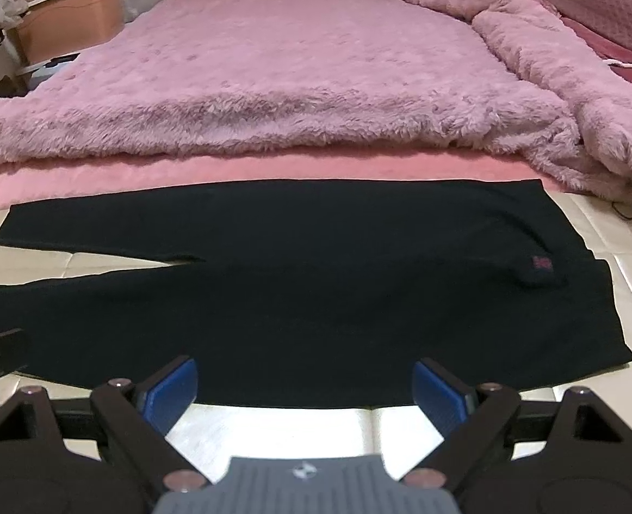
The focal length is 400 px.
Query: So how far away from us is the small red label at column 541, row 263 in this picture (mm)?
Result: Estimated at 463mm.
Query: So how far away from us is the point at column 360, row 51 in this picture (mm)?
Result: Estimated at 898mm.
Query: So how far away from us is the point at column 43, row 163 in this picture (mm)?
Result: Estimated at 651mm.
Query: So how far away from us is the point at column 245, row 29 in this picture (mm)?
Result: Estimated at 1096mm.
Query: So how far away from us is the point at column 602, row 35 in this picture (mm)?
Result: Estimated at 1288mm.
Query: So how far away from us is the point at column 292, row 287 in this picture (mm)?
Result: Estimated at 446mm.
